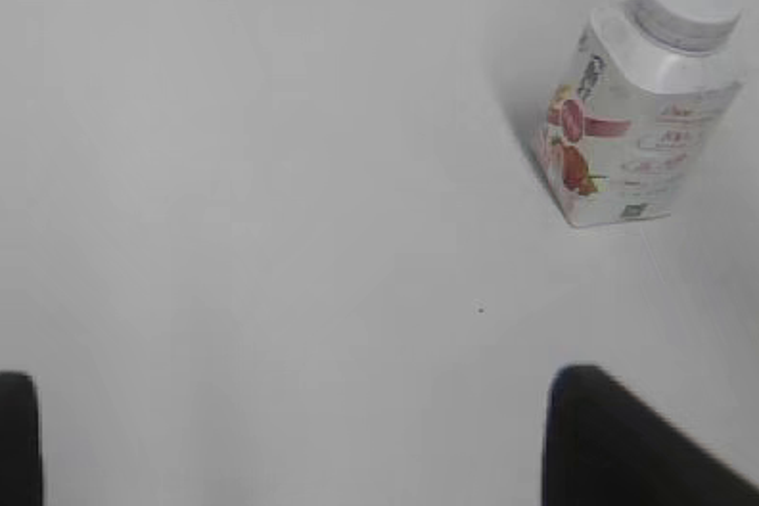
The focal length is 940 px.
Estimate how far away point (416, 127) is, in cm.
35.2
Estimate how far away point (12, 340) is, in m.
0.289
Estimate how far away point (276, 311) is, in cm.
29.7
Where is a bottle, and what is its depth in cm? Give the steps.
Location: (633, 135)
Edges: (572, 65), (709, 133)
Size in pixels = √((709 − 572)² + (133 − 65)²) = 153 px
Real size ≈ 4.4 cm
Distance from the camera = focal length × real size ÷ size in pixels = 940 × 4.4 ÷ 153 = 27.0 cm
